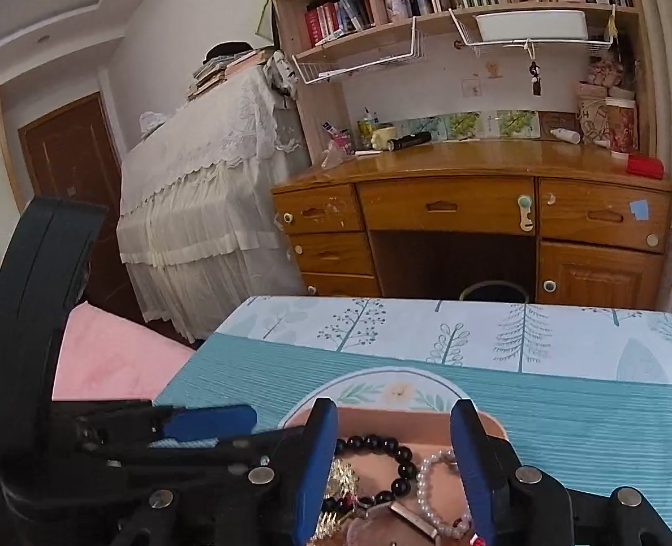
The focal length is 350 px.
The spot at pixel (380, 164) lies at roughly 105.8 cm from the camera.
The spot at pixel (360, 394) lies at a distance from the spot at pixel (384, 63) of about 111.9 cm.
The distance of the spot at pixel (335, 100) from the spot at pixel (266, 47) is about 37.8 cm.
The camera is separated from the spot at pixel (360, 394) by 34.5 cm.
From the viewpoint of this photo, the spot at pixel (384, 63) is 104.9 cm away.
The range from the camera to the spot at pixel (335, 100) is 133.7 cm.
